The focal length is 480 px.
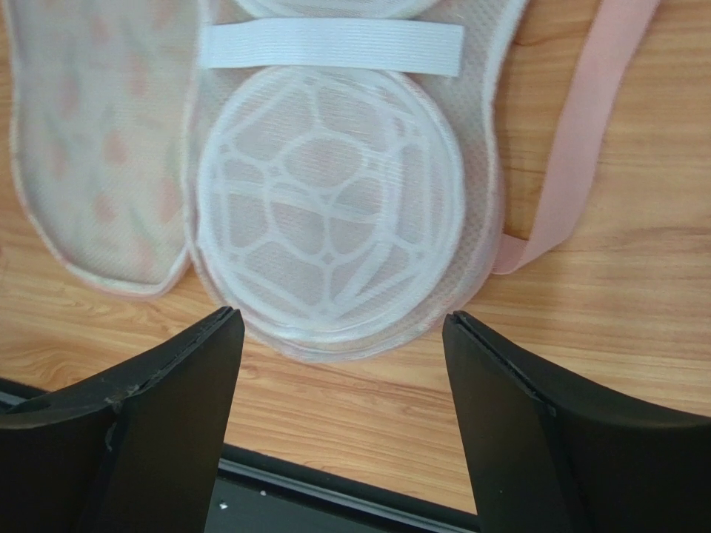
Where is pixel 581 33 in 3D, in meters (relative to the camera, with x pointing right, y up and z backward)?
(0.101, 0.104, -0.214)

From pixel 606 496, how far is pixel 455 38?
211mm

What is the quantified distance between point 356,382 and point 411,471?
0.060m

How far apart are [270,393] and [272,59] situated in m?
0.198

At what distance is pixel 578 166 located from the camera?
222 millimetres

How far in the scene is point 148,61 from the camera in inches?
11.74

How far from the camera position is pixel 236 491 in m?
0.327

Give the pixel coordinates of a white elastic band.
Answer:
(331, 44)

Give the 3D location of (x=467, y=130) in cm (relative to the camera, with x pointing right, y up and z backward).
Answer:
(5.5, 6.6, -23.4)

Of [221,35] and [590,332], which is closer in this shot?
[590,332]

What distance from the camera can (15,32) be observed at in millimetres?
338

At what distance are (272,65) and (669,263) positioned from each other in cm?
21.1

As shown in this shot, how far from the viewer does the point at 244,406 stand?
1.033 feet

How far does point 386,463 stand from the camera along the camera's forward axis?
283 millimetres

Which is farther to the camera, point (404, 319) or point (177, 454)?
point (404, 319)

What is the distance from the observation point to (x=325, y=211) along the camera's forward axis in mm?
270

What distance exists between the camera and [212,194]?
269 millimetres

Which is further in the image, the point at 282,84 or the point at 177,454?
the point at 282,84
